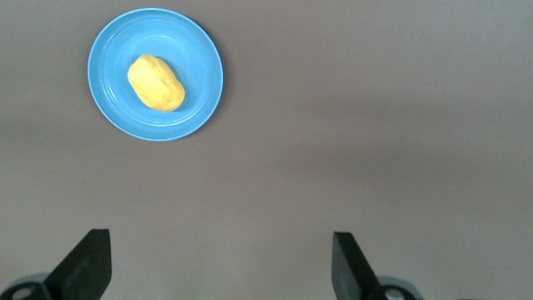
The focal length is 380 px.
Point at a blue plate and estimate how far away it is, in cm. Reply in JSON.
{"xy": [166, 34], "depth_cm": 55.2}
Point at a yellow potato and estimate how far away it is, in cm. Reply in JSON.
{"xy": [153, 80], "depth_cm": 52.2}
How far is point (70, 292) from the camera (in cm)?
11.6
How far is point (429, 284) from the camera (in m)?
0.65
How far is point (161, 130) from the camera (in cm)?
57.7
